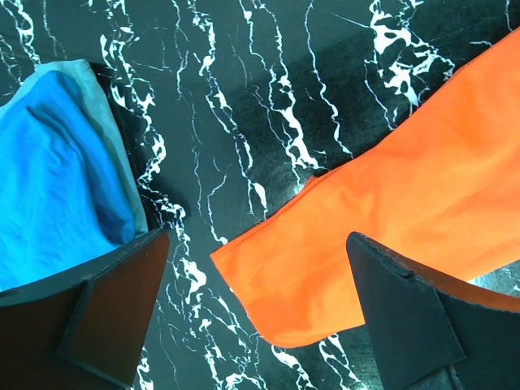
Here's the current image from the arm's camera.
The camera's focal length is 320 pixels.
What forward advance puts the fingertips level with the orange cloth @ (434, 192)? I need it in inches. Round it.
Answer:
3 in
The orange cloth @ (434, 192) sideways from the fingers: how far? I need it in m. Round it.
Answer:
0.14 m right
